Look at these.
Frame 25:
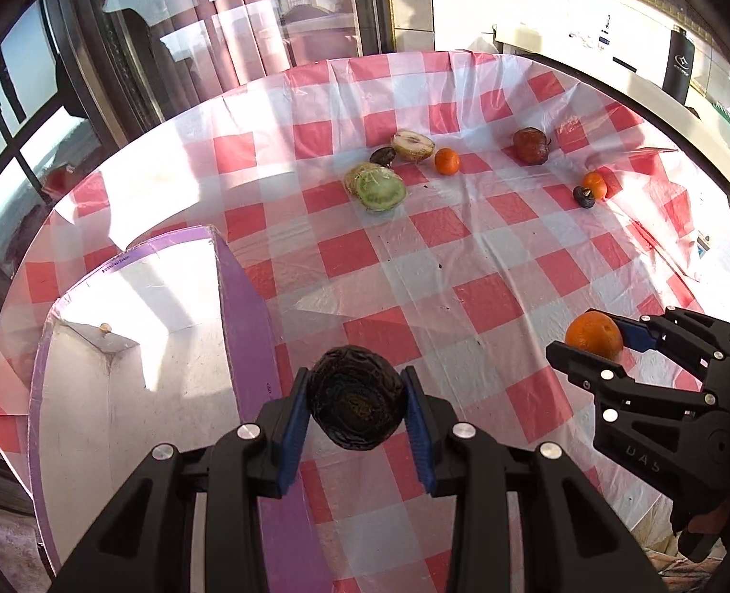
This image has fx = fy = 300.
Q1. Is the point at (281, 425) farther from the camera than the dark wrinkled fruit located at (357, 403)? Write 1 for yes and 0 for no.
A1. 0

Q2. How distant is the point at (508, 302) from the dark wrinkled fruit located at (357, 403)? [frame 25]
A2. 0.229 m

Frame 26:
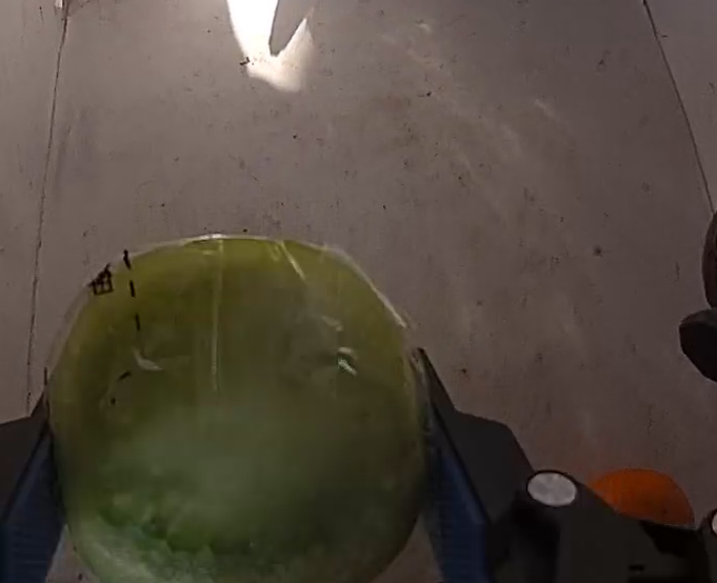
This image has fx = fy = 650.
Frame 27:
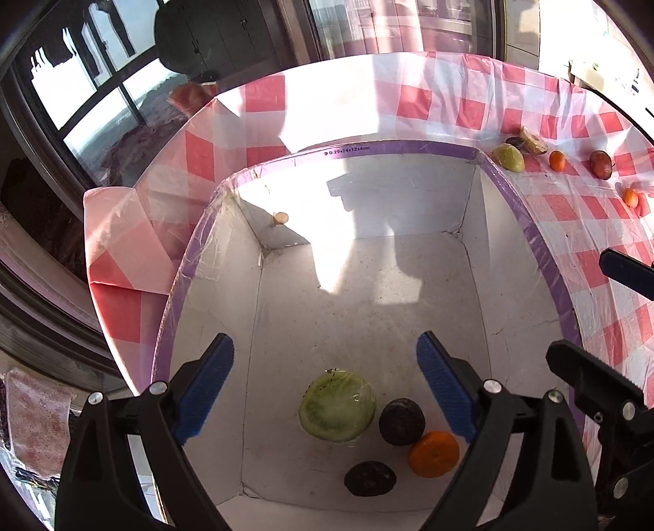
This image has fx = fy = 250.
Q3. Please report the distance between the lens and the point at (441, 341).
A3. 0.214 m from the camera.

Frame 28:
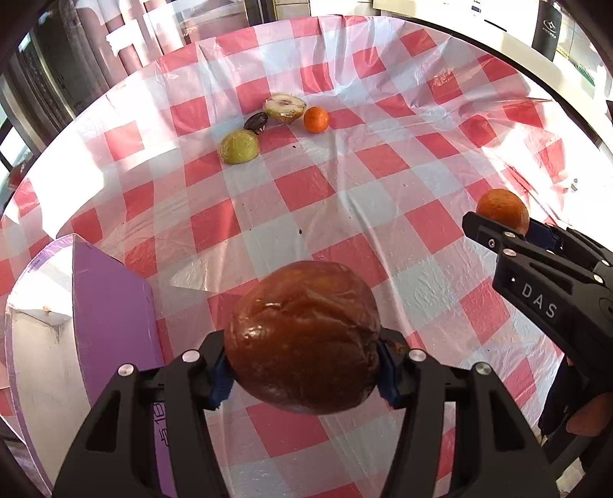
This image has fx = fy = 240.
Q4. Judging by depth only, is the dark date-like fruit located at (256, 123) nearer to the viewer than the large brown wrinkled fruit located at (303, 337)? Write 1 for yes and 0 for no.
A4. 0

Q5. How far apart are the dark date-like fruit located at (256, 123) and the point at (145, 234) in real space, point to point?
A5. Around 0.223 m.

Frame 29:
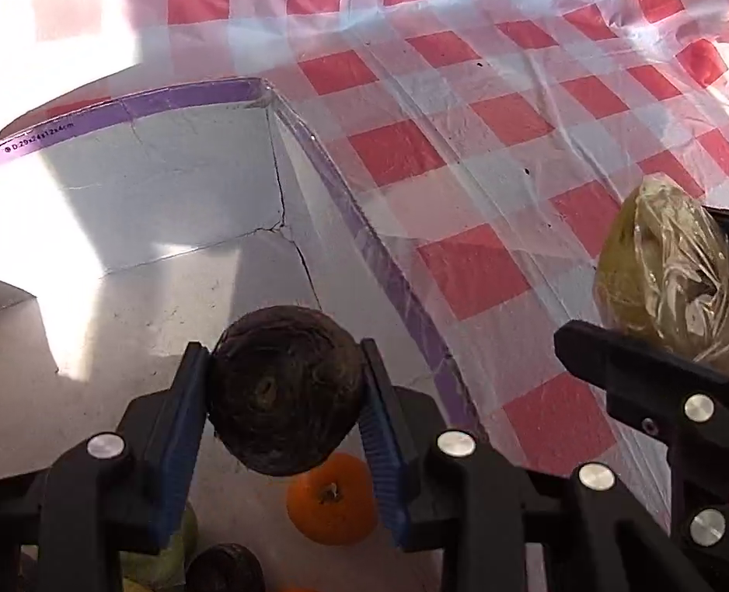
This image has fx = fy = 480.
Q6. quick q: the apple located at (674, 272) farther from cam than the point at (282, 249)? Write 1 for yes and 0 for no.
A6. 0

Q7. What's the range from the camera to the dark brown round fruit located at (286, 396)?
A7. The camera is 0.106 m from the dark brown round fruit located at (286, 396).

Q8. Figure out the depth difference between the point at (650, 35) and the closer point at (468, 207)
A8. I'd say 0.130 m.

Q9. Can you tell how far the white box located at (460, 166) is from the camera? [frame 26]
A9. Its depth is about 0.215 m.

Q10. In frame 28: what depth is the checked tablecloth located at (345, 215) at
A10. It's about 0.250 m away.

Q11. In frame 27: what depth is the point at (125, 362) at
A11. Depth: 0.120 m.

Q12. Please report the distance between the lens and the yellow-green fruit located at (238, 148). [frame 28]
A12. 0.287 m.

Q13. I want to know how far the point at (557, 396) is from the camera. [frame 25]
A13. Roughly 0.216 m from the viewpoint.

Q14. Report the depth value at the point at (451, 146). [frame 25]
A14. I'd estimate 0.432 m.

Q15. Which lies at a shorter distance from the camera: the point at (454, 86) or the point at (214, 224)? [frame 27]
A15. Should be the point at (214, 224).

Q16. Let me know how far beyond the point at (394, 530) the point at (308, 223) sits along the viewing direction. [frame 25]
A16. 0.183 m.

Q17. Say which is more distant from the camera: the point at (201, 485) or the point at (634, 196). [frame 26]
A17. The point at (634, 196) lies farther out.

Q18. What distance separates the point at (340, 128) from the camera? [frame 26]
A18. Roughly 0.216 m from the viewpoint.

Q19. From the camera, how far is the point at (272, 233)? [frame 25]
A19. It's 0.357 m away.

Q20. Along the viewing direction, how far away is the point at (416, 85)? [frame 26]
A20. I'd say 0.222 m.

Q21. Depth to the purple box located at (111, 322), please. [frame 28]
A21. It's roughly 0.135 m from the lens.

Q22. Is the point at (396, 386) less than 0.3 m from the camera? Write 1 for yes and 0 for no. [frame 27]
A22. 1

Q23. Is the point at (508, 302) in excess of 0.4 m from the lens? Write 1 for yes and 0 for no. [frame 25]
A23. 0

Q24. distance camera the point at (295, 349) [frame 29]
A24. About 0.111 m from the camera.

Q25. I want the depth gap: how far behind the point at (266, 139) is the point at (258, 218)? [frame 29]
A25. The point at (258, 218) is 0.054 m farther back.

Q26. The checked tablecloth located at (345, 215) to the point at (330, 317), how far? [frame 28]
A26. That's roughly 0.193 m.

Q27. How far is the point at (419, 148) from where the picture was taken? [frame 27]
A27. About 0.193 m from the camera.

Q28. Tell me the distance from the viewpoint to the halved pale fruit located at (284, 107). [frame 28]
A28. About 0.306 m.

